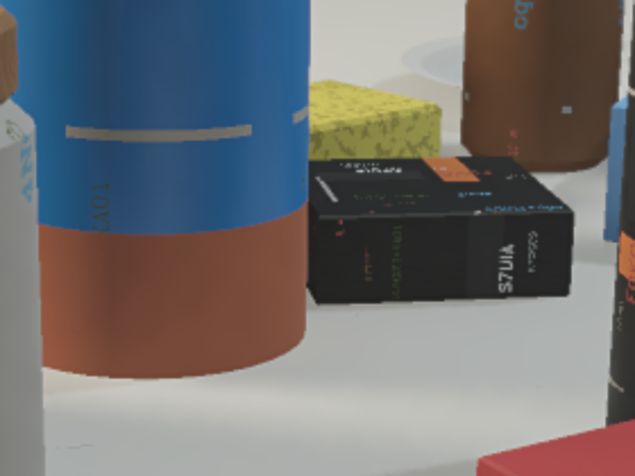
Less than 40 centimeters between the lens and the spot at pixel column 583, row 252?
no
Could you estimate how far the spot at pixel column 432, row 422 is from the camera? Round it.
49 centimeters
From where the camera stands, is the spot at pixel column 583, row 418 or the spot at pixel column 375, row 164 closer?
the spot at pixel column 583, row 418
